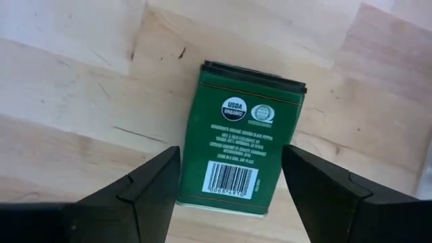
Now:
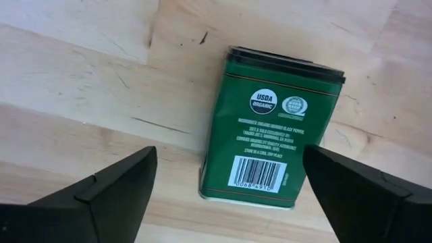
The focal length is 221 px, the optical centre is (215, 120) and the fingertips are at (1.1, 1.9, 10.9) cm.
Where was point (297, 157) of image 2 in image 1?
[267, 163]
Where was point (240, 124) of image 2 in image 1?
[213, 130]
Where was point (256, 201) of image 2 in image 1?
[229, 207]
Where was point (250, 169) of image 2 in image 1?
[224, 174]
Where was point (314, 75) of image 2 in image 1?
[279, 85]
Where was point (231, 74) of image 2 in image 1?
[204, 83]
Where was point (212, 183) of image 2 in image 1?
[187, 189]
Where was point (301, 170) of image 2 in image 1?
[272, 175]
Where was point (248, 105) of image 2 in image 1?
[220, 112]
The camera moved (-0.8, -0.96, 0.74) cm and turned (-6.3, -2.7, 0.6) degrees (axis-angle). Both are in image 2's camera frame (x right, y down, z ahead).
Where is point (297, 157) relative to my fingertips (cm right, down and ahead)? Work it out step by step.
Match in image 1: (267, 163)
Lens distortion: small
With the camera's turn undone = (267, 163) rotated by (6.3, 2.7, -0.6) degrees = (278, 138)
Disparity in x = 278 - 297 = -19 px
Pixels from centre = 278 - 215 = 63 px
Depth = (focal length × move right - pixels from centre × move ahead) / disparity = (221 × (-0.8) - 63 × 0.74) / (-19) = (-176.8 - 46.62) / (-19) = -223.42 / (-19) = 11.8 cm
Right of the camera = (x - centre x) × depth / focal length = (297 - 215) × 11.8 / 221 = 4.4 cm
Down from the camera = (y - centre y) × depth / focal length = (157 - 120) × 11.8 / 221 = 2.0 cm
From the fingertips = (right, down, depth) - fingertips = (4.4, 2.0, 11.8) - (1.1, 1.9, 10.9) = (3.3, 0.1, 0.9) cm
Is that point where the fingertips would close? maybe
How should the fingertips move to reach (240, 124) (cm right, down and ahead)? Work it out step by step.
Match in image 1: (213, 130)
Lens distortion: small
With the camera's turn undone = (213, 130) rotated by (6.3, 2.7, -0.6) degrees = (223, 106)
Disparity in y = 106 - 124 = -18 px
Pixels from centre = 106 - 120 = -14 px
Depth = (focal length × move down - pixels from centre × move ahead) / disparity = (221 × (-0.96) - (-14) × 0.74) / (-18) = (-212.16 - (-10.36)) / (-18) = -201.8 / (-18) = 11.2 cm
Right of the camera = (x - centre x) × depth / focal length = (240 - 215) × 11.2 / 221 = 1.3 cm
Down from the camera = (y - centre y) × depth / focal length = (124 - 120) × 11.2 / 221 = 0.2 cm
From the fingertips = (right, down, depth) - fingertips = (1.3, 0.2, 11.2) - (1.1, 1.9, 10.9) = (0.2, -1.7, 0.3) cm
Is that point where the fingertips would close? maybe
